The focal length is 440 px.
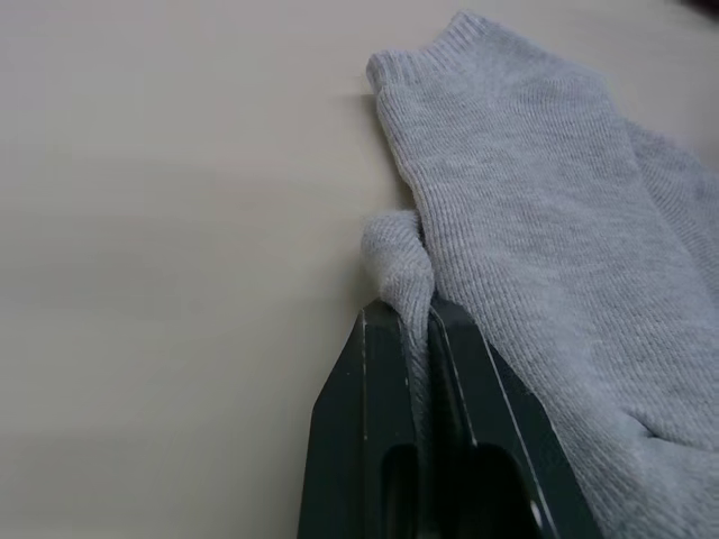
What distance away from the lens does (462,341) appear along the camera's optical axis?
7.2cm

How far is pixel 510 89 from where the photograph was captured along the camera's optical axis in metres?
0.14

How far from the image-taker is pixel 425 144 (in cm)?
11.9

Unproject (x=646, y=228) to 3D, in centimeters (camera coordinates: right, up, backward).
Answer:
(8.3, 1.1, -12.6)

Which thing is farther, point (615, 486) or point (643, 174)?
point (643, 174)

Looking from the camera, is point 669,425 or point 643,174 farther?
point 643,174

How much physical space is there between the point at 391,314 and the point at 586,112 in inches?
4.44

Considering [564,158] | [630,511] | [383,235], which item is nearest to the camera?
[630,511]

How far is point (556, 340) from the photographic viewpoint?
0.09 metres

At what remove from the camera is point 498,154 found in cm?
12.4

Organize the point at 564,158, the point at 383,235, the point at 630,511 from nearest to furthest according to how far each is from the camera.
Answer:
the point at 630,511, the point at 383,235, the point at 564,158

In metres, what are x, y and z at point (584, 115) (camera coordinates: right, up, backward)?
(0.074, 0.050, -0.144)

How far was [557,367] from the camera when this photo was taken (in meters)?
0.08

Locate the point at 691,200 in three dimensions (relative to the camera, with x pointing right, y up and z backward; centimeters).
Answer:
(10.9, 2.2, -14.3)

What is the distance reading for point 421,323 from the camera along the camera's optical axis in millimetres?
78

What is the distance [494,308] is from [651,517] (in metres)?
0.04

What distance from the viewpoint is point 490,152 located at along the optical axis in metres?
0.12

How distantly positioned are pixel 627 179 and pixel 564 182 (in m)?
0.03

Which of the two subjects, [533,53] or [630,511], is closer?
[630,511]

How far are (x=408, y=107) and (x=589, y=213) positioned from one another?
0.06 meters

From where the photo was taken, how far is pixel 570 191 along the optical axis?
0.411 feet

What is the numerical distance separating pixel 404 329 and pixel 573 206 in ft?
0.24
